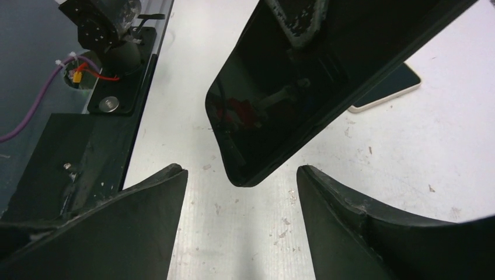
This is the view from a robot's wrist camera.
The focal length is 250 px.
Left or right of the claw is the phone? right
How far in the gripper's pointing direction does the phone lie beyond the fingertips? around 26.4 centimeters
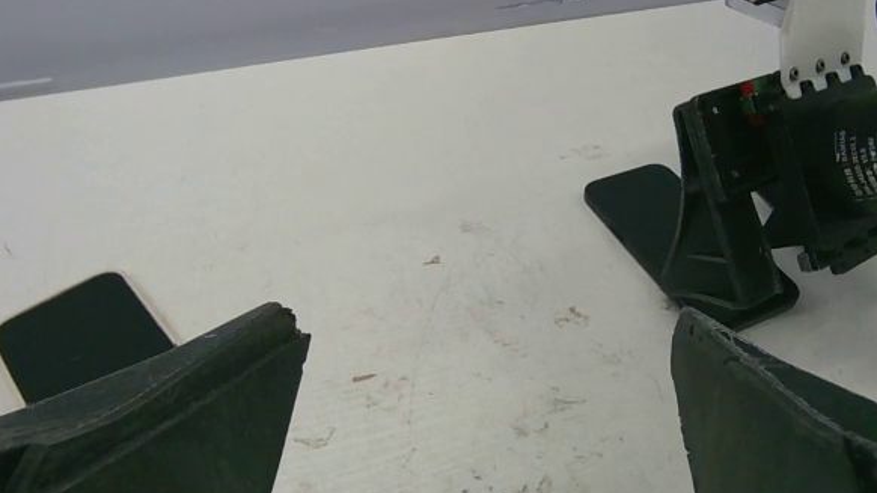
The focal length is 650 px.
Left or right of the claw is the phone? left
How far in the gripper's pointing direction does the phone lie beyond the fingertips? around 10.2 centimeters
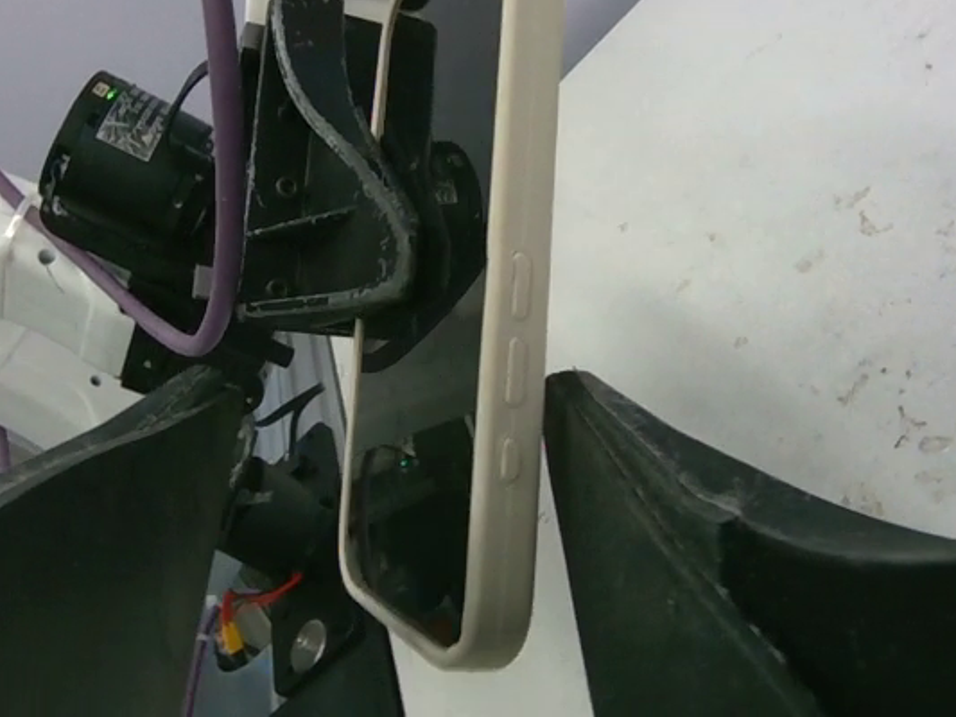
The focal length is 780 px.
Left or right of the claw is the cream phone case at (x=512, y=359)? right
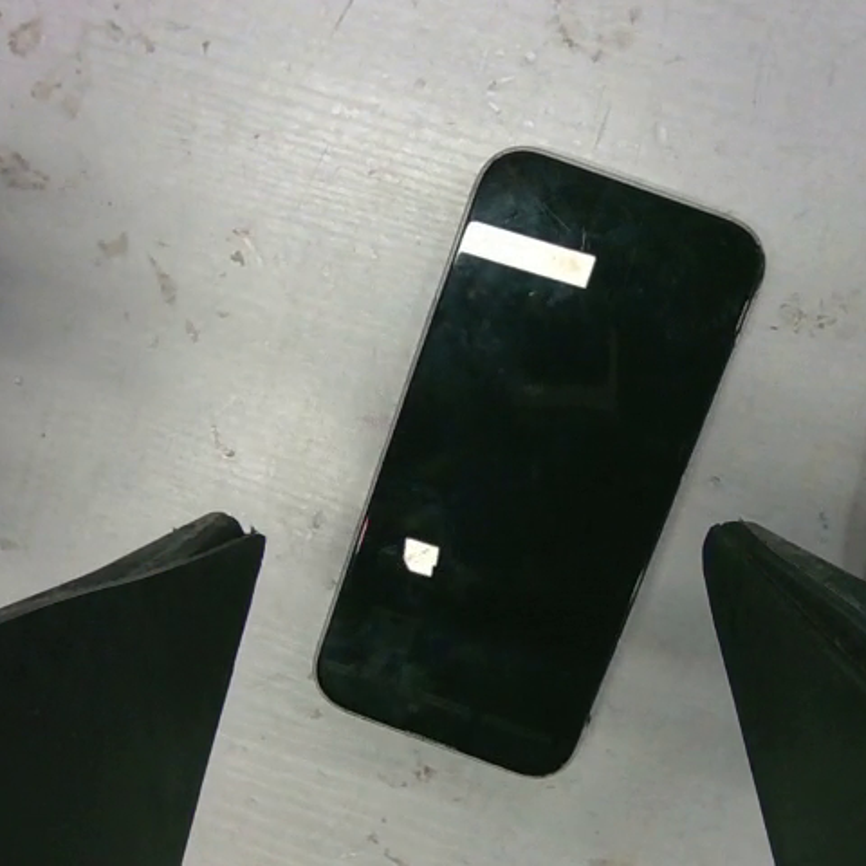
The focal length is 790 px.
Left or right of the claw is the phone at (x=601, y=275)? right
